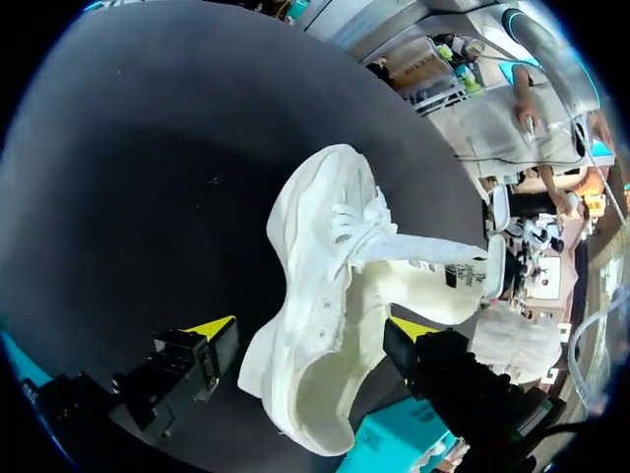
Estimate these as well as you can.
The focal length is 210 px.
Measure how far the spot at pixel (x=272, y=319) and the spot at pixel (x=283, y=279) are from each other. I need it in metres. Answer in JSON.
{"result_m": 0.043}

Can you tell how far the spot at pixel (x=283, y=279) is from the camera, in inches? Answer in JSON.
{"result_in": 8.2}

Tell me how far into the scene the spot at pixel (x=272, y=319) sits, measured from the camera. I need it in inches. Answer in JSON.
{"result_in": 7.6}

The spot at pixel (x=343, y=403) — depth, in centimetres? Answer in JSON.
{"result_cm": 14.2}

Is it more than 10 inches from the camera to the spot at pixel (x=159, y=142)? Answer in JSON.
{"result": false}

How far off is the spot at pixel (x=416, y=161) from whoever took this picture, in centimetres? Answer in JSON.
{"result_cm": 34.8}

